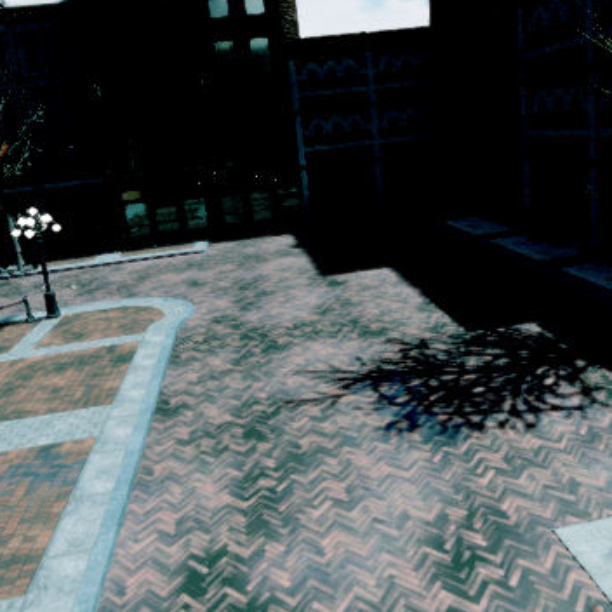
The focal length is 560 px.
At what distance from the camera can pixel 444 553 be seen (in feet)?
24.4

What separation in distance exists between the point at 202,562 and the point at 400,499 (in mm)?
2840

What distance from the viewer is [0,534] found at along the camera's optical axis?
863 centimetres

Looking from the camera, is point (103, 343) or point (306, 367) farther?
point (103, 343)

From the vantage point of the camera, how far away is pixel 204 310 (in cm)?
1816

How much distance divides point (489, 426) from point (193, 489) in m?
5.03

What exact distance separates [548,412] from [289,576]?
17.9 feet

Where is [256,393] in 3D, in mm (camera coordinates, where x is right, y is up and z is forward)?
(-1045, -1775, 12159)

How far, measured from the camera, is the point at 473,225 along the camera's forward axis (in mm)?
25492

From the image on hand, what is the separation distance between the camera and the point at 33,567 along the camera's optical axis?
791 centimetres

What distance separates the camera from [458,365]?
1230 centimetres

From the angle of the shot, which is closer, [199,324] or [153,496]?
[153,496]

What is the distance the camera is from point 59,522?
342 inches

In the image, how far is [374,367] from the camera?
500 inches

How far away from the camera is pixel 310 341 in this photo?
14586 millimetres

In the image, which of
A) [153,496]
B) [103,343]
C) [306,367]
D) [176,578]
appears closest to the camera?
[176,578]

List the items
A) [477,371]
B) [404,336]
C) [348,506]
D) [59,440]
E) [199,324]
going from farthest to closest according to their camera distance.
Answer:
[199,324]
[404,336]
[477,371]
[59,440]
[348,506]

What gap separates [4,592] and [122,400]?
4.94 meters

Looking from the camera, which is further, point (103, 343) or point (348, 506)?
point (103, 343)

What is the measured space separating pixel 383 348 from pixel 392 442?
4006 millimetres

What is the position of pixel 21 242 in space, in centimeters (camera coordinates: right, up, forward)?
(-1654, 382, 3227)

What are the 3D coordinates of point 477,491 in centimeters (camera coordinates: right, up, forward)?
(246, -259, 846)

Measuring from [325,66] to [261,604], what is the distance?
25381 millimetres
